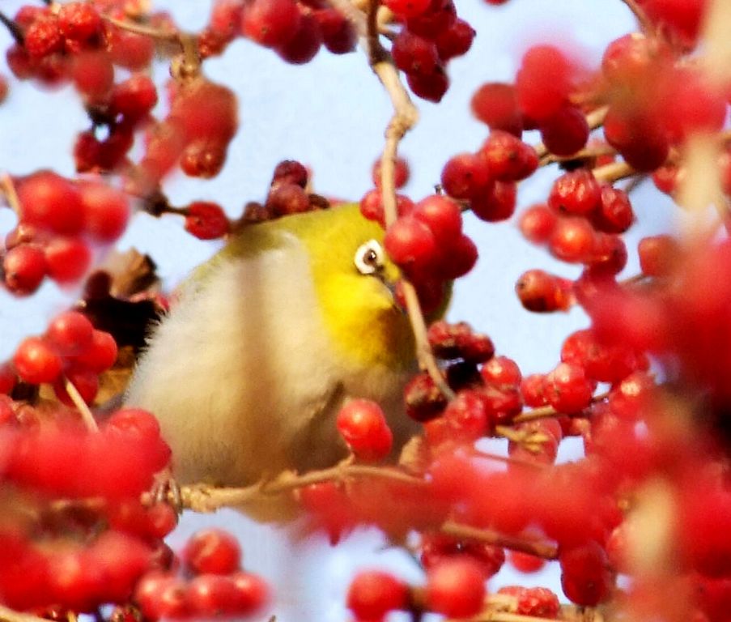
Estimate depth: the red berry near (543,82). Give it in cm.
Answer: 20 centimetres
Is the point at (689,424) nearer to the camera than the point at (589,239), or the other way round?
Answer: the point at (689,424)
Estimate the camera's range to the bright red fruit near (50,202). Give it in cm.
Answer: 22 centimetres
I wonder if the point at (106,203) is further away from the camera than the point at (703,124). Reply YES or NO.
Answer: YES
